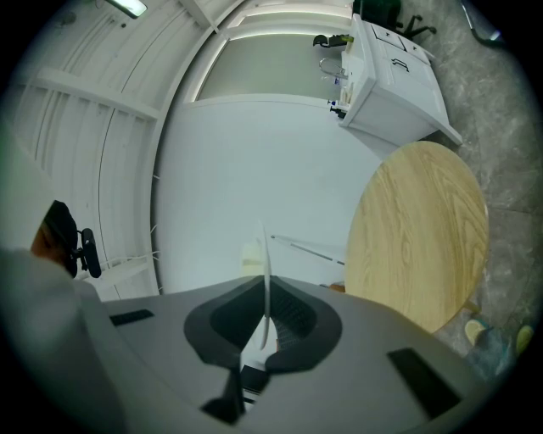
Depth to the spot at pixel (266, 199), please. around 97.6 centimeters
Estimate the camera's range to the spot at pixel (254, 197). around 99.8 centimeters
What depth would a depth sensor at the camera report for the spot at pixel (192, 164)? around 109.8 centimeters
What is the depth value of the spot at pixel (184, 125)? around 106.9 centimeters
